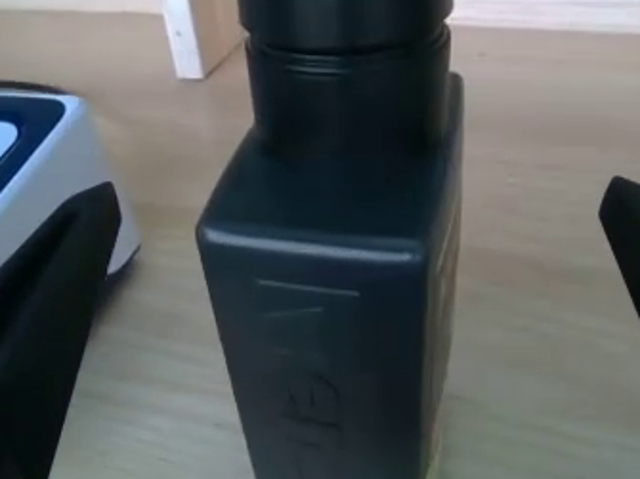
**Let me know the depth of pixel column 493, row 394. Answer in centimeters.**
about 19.0 cm

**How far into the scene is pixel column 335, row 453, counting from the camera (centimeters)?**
about 10.7 cm

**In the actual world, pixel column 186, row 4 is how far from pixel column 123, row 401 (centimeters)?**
about 22.2 cm

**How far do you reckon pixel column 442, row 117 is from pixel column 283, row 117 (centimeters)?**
about 2.5 cm

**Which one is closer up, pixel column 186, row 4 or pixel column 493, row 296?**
pixel column 493, row 296

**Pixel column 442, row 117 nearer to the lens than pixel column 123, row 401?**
yes

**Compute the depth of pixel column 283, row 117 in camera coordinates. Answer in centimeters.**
about 9.1 cm

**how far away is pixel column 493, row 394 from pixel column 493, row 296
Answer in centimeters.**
about 4.1 cm

